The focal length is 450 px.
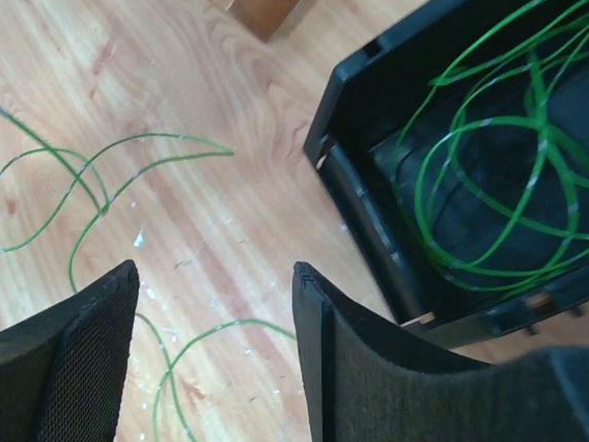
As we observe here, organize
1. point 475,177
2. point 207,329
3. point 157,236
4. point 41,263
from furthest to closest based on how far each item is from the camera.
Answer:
point 41,263
point 157,236
point 207,329
point 475,177

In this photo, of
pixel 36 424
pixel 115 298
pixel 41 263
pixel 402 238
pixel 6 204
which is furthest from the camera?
pixel 6 204

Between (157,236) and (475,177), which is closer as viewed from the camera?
(475,177)

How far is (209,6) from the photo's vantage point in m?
0.325

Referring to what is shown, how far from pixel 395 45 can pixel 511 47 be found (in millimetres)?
59

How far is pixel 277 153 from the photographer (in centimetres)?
28.8

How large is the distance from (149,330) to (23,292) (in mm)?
156

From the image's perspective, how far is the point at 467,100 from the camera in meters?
0.221

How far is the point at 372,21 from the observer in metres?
0.272

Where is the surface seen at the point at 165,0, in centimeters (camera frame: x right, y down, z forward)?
(-10.4, -17.8, 34.5)

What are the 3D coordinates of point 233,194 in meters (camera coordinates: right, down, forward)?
(-0.041, -0.018, 0.298)

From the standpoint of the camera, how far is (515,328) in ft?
0.509

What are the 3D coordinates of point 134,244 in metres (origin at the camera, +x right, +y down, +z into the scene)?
(-0.123, 0.018, 0.329)

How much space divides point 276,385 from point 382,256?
11.2cm

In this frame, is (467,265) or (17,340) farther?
(467,265)

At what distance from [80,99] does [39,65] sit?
0.262 feet

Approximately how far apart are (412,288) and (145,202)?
0.211m

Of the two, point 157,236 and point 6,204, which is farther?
point 6,204

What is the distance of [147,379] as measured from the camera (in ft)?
1.015

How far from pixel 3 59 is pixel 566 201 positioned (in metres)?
0.509

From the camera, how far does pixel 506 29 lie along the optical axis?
0.196m

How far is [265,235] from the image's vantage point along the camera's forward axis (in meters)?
0.285

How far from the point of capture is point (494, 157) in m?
0.234
